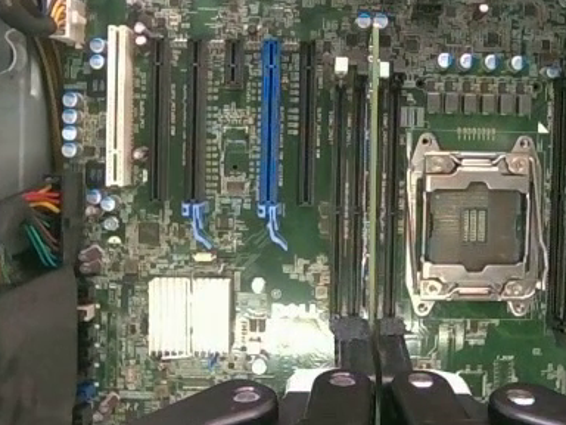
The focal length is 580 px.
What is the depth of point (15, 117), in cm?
28.9
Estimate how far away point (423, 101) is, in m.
0.33
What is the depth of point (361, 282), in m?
0.33
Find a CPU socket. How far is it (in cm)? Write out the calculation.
Position in the image: (475, 247)
Edges: (476, 152), (476, 300)
Span in pixels = 300 - 152 = 148 px
Actual span ≈ 8.4 cm
Distance = focal length × actual span / span in pixels = 580 × 8.4 / 148 = 32.9 cm
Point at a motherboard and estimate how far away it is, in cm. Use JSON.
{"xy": [308, 146], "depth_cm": 32.6}
